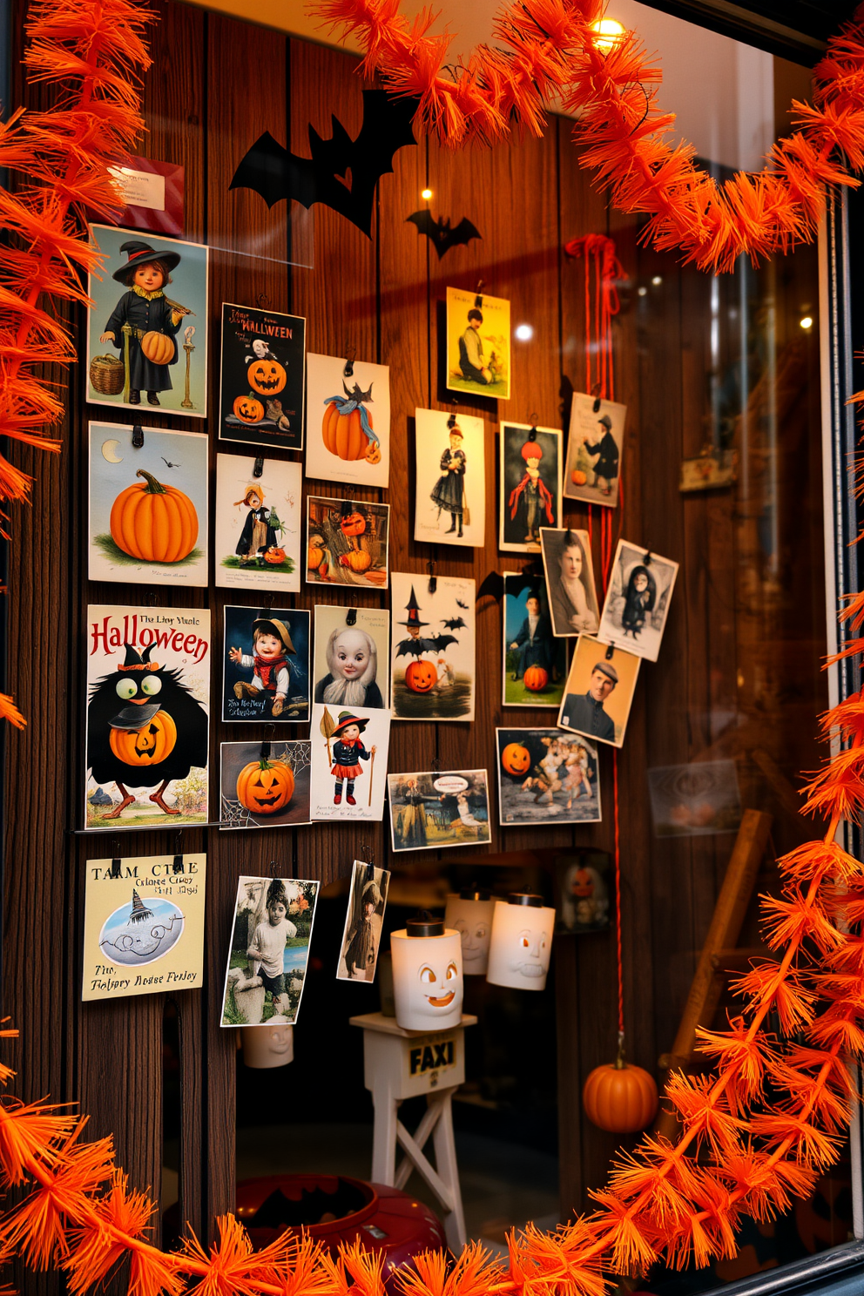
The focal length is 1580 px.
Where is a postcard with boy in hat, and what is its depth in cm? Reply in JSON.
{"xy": [148, 324], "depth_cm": 132.4}
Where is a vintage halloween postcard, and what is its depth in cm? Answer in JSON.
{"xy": [146, 716], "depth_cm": 130.4}
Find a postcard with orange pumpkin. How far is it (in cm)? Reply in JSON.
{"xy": [148, 506], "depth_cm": 131.5}
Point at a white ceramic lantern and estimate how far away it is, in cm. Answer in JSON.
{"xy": [427, 975], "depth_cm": 147.0}
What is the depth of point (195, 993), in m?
1.326
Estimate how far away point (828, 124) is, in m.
1.457
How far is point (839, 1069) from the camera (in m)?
1.413
